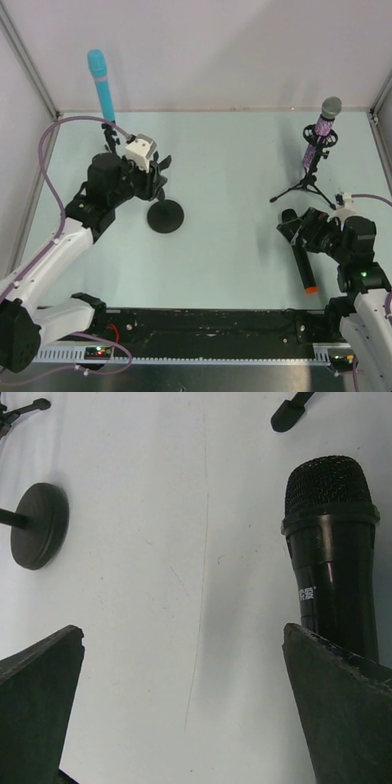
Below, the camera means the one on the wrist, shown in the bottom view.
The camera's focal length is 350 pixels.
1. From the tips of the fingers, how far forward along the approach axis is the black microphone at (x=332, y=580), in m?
0.032 m.
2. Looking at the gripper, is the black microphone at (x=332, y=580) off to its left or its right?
Right.
